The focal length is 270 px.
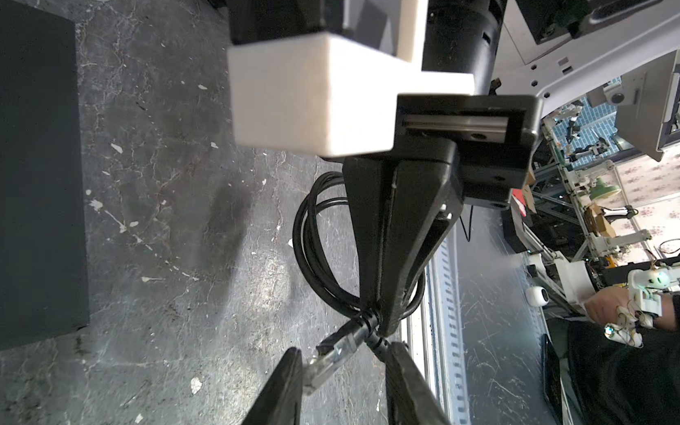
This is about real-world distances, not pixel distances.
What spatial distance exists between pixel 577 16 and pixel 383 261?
15.4 cm

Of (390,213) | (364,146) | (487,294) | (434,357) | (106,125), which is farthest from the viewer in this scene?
(487,294)

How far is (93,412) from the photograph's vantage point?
13.5cm

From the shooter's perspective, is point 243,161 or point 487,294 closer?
point 243,161

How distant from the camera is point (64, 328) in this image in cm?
12.0

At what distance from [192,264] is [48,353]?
0.071 meters

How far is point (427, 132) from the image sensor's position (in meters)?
0.118

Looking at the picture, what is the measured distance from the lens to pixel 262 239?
0.733 feet

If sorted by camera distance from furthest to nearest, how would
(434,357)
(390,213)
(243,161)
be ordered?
(434,357)
(243,161)
(390,213)

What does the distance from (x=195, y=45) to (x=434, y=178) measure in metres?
0.243

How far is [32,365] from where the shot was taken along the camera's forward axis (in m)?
0.127

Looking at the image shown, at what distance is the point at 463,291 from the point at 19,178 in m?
0.467

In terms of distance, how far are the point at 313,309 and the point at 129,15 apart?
25.5 cm

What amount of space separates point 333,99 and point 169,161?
0.613 feet

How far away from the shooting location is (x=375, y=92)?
57mm

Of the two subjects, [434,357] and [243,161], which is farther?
[434,357]

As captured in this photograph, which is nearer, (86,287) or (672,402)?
(86,287)

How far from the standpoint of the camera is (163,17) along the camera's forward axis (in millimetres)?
226

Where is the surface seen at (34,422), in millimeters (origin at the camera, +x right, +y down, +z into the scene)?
(-131, 84, 123)

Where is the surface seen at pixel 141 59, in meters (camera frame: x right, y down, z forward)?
(-0.146, -0.105, 0.202)

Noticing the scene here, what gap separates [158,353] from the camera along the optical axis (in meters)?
0.158

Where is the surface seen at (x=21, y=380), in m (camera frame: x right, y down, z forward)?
(-0.138, 0.068, 0.124)

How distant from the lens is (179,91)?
0.706 feet
